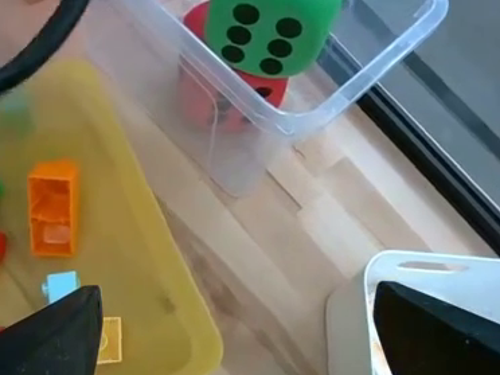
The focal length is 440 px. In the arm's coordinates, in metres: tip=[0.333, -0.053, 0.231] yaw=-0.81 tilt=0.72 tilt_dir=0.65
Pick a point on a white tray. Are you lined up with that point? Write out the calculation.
White tray: pixel (487, 288)
Going straight down, the gripper lands at: (189, 369)
Gap right in the image ≈ 0.232 m
Gap up in the image ≈ 0.059 m
Image right, in the arm's axes = (cos(yaw), sin(yaw)) = (cos(-0.81), sin(-0.81)) = (0.689, -0.724)
Image up, in the arm's axes = (-sin(yaw), cos(yaw)) = (0.724, 0.689)
Move = gap right · image right + gap up · image up = 0.232 · (0.689, -0.724) + 0.059 · (0.724, 0.689) = (0.203, -0.127) m
New position = tip + move = (0.333, -0.053) + (0.203, -0.127) = (0.536, -0.180) m
Distance to move = √(0.203² + (-0.127)²) = 0.239 m
Lined up (within 0.02 m)? 0.239 ≥ 0.02, so no
